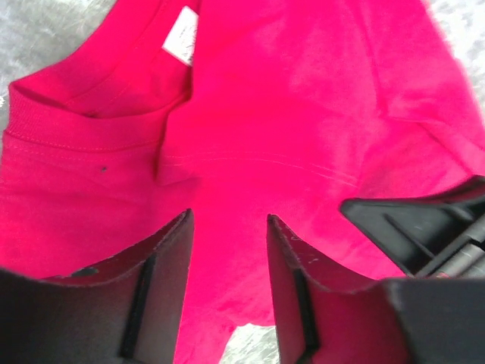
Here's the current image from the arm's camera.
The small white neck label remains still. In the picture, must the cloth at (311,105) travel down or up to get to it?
up
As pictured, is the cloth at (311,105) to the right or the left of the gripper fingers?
right
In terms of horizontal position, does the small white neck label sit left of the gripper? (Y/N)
Y
